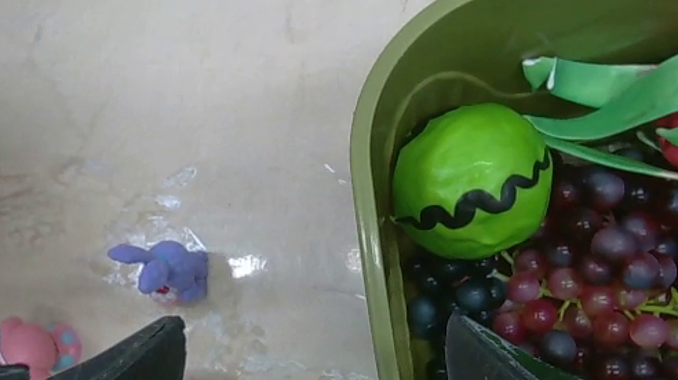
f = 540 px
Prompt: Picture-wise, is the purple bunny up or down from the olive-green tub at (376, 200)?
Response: Down

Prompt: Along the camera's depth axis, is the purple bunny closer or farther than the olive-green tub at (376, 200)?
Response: Farther

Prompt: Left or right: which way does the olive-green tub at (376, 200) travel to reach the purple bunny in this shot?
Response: Left

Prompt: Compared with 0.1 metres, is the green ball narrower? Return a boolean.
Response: True

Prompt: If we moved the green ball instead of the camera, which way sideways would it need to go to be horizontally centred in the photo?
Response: Left

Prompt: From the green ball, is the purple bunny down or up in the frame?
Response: Down

